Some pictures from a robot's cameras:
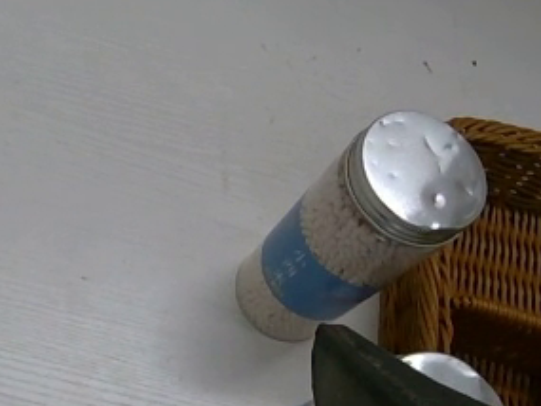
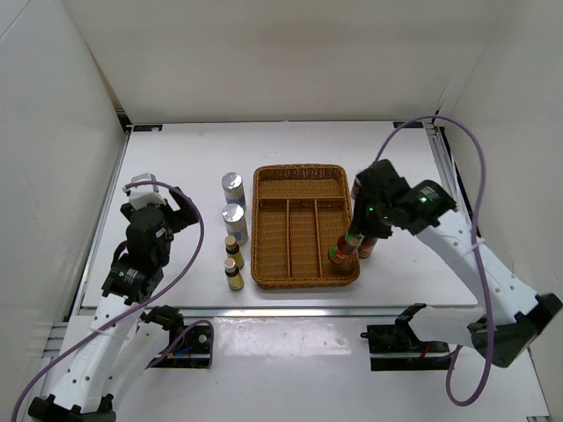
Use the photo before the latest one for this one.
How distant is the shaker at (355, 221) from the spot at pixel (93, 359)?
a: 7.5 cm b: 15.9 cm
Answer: b: 15.9 cm
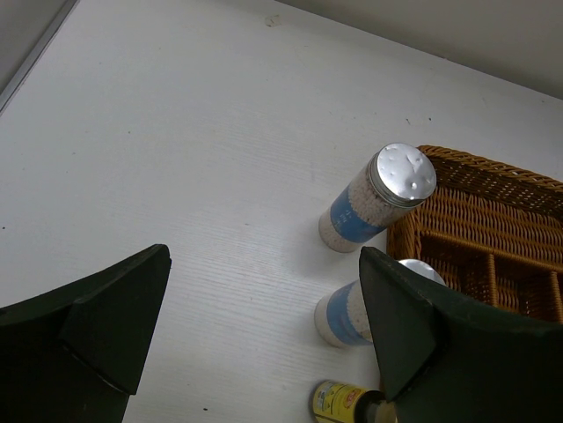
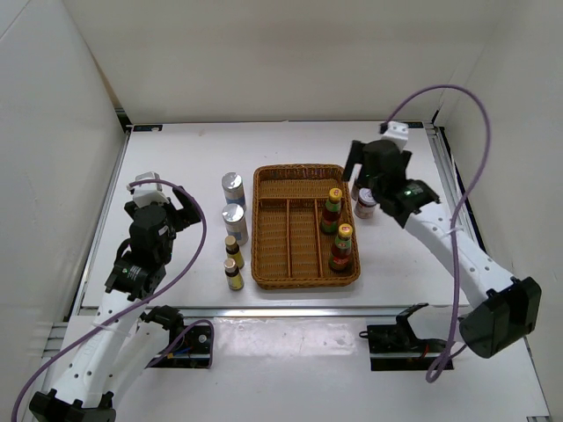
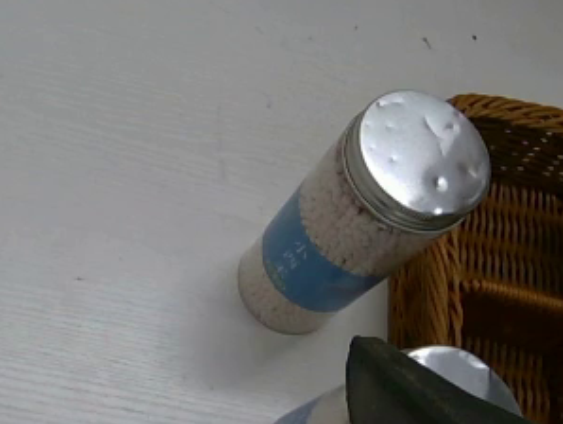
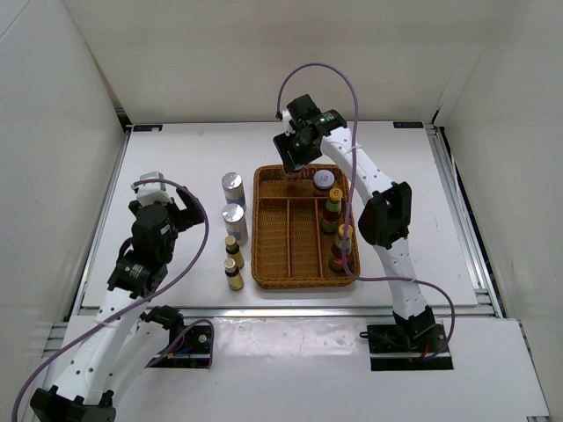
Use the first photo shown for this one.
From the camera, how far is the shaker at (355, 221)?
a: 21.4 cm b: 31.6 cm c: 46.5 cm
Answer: b: 31.6 cm
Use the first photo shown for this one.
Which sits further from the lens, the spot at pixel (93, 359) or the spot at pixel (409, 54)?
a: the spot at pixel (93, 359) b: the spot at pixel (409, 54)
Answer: b: the spot at pixel (409, 54)
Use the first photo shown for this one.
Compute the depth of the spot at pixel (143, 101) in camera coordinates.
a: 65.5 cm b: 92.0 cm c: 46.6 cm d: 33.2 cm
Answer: c: 46.6 cm
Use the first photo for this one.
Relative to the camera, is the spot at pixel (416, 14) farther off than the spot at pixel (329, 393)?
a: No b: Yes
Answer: b: Yes
